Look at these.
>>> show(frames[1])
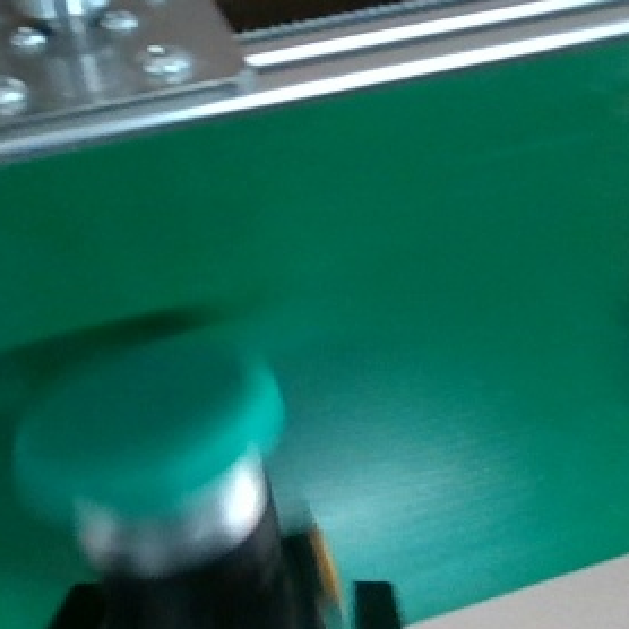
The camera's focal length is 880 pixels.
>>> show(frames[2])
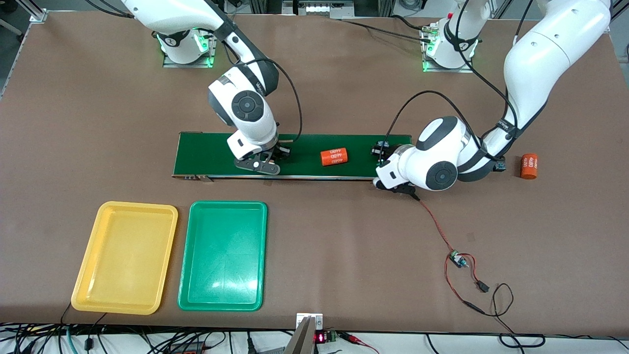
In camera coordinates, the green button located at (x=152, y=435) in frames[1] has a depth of 5.0 inches.
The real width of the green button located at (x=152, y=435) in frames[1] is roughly 1.6 inches.
